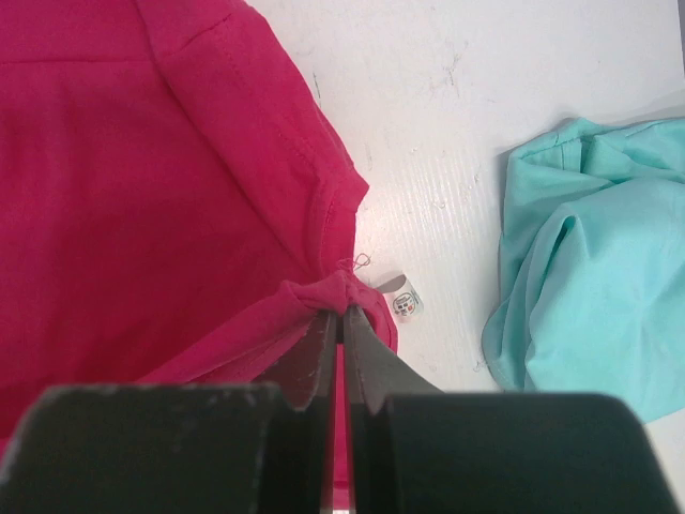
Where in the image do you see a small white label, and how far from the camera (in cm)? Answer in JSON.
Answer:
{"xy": [406, 305], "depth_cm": 26.1}

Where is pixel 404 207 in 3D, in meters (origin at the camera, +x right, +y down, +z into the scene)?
(0.039, -0.030, 0.265)

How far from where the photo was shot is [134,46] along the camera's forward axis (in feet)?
0.683

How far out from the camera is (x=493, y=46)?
26.8 cm

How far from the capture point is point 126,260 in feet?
0.727

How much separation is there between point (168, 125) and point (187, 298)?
0.092 m

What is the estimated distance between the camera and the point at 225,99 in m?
0.210

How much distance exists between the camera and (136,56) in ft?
0.686

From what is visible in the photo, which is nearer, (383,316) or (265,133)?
(265,133)

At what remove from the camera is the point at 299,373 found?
8.4 centimetres

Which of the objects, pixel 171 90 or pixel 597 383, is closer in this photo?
pixel 171 90

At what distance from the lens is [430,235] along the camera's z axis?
0.272 m

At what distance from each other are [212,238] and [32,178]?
90mm

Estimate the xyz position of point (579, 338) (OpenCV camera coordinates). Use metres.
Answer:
(0.147, 0.053, 0.257)

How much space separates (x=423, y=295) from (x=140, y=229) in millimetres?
174

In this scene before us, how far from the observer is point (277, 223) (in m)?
0.232

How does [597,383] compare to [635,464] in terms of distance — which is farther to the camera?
[597,383]

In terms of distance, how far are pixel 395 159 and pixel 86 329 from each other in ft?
0.654
